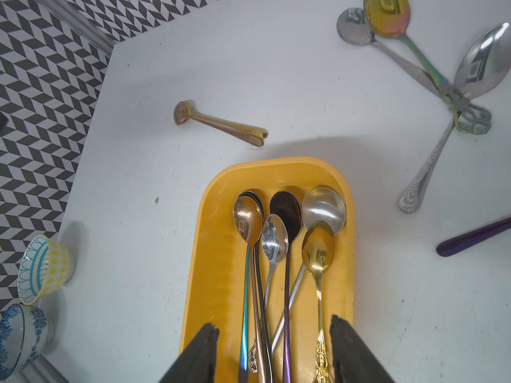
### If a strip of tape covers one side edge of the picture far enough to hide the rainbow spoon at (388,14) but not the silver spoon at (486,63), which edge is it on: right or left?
Left

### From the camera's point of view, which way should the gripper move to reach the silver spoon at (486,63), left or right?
Right

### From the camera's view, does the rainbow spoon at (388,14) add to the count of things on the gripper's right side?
Yes

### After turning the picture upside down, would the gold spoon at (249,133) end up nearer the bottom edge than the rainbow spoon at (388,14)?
No

